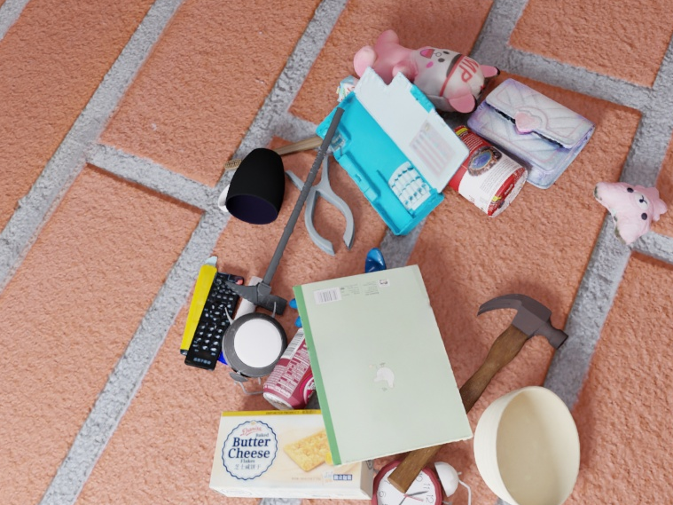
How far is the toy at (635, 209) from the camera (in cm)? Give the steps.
Edges: (598, 182), (636, 240)
Real size ~ 9.9 cm
Size in pixels = sqrt((636 - 598)**2 + (240 - 182)**2) = 69 px
Focal length ~ 810 px
Distance = focal length * real size / size in pixels = 810 * 9.9 / 69 = 116.2 cm
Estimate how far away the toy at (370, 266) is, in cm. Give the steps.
Edges: (295, 320), (384, 259)
Real size ~ 15.4 cm
Size in pixels = sqrt((384 - 295)**2 + (320 - 259)**2) = 108 px
Distance = focal length * real size / size in pixels = 810 * 15.4 / 108 = 115.5 cm
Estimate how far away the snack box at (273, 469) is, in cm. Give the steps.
Edges: (211, 471), (374, 474)
Real size ~ 21.3 cm
Size in pixels = sqrt((374 - 211)**2 + (474 - 471)**2) = 163 px
Distance = focal length * real size / size in pixels = 810 * 21.3 / 163 = 105.8 cm
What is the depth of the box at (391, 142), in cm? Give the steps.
Edges: (349, 91), (439, 203)
Real size ~ 21.6 cm
Size in pixels = sqrt((439 - 349)**2 + (203 - 91)**2) = 144 px
Distance = focal length * real size / size in pixels = 810 * 21.6 / 144 = 121.5 cm
